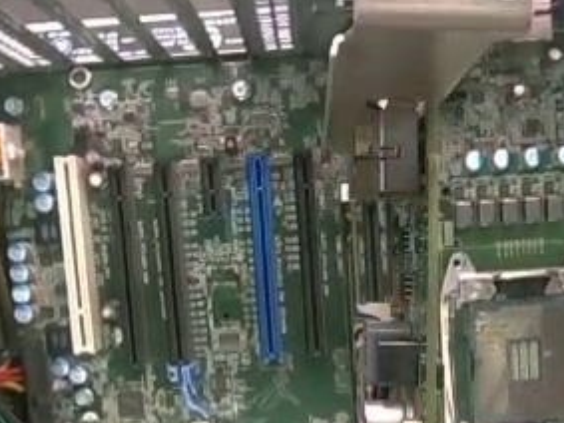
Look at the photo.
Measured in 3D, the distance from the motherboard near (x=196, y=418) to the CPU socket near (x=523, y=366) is 0.152 meters.
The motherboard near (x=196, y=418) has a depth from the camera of 0.353 meters.
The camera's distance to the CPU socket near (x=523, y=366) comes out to 0.348 meters.
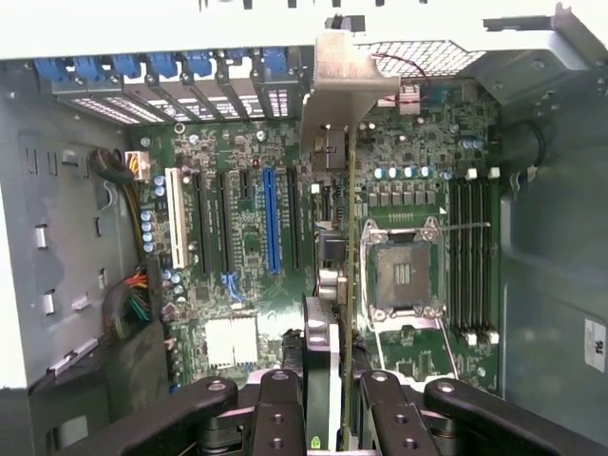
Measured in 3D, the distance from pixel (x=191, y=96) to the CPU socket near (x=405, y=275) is 0.230 meters.
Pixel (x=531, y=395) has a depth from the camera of 0.305 meters.
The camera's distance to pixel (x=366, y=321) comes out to 0.341 meters.
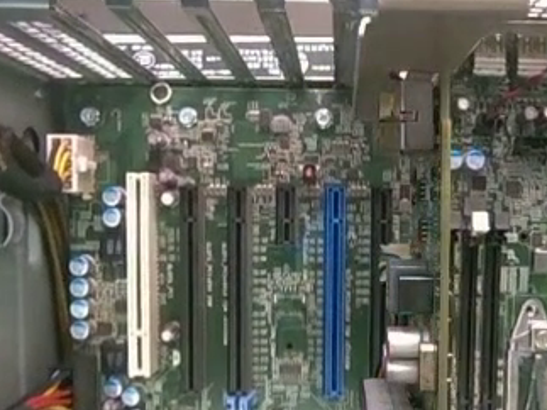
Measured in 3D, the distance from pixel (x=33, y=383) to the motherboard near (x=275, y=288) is 0.106 meters.
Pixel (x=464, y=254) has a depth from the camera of 0.282 meters.
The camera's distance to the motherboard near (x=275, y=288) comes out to 0.291 meters.
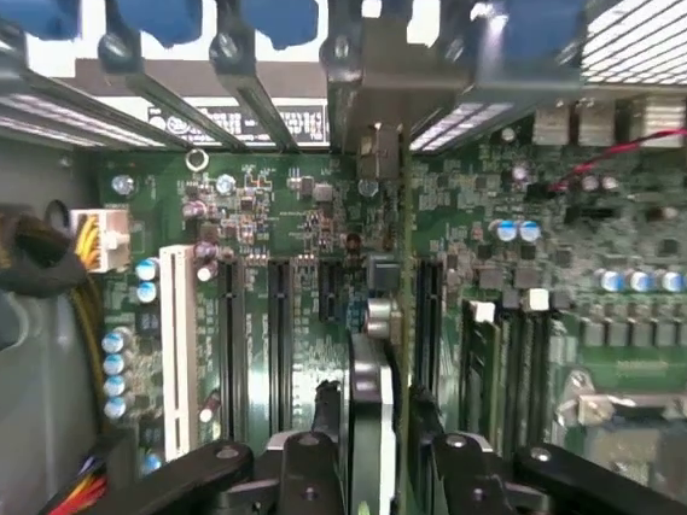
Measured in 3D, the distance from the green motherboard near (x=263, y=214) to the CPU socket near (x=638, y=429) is 0.186 meters.
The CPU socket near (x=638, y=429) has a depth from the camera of 0.205 meters.
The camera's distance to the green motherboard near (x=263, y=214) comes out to 0.195 meters.
